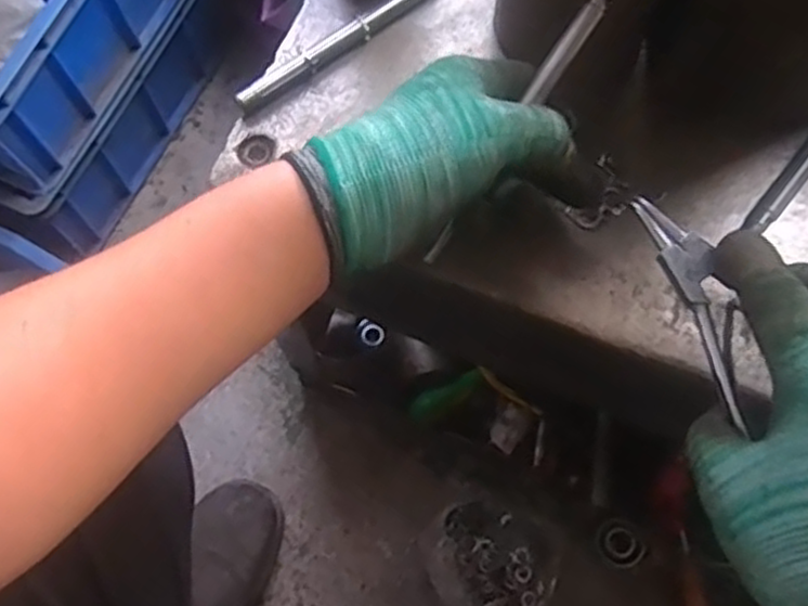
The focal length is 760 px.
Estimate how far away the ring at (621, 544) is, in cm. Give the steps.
Edge pixels: (595, 544), (647, 544)
Actual span ≈ 5.1 cm
Span in the image = 647 - 595 = 52 px
Distance from the camera = focal length × actual span / span in the image = 760 × 5.1 / 52 = 74.5 cm
